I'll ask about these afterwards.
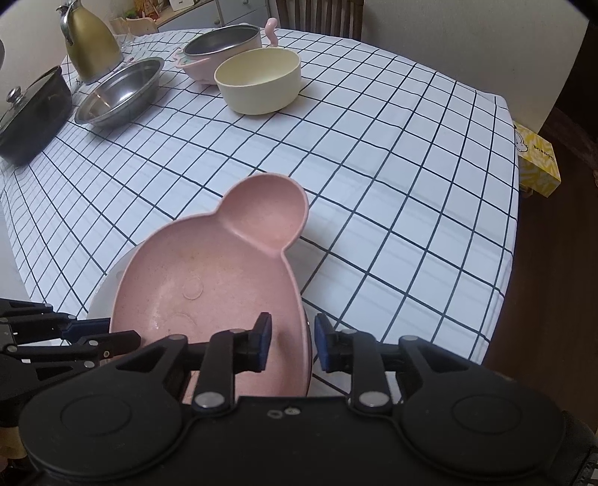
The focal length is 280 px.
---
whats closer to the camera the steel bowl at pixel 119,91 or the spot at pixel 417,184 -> The spot at pixel 417,184
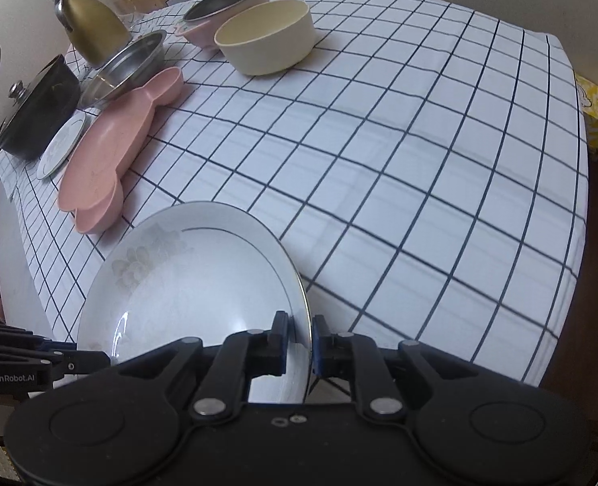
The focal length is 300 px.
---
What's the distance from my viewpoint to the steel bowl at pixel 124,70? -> 420 mm
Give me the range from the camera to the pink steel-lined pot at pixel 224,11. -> 284 mm
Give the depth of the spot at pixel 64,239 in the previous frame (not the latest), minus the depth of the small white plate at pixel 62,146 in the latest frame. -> -142 mm
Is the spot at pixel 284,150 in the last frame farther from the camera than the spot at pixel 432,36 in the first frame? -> Nope
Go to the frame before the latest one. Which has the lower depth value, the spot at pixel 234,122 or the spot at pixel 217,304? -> The spot at pixel 217,304
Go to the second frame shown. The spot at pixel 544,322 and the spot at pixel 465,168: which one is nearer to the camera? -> The spot at pixel 544,322
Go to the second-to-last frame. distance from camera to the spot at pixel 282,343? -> 146 mm
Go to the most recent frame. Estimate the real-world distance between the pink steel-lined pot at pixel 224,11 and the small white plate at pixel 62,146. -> 410 mm
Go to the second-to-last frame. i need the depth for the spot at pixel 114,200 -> 301 mm
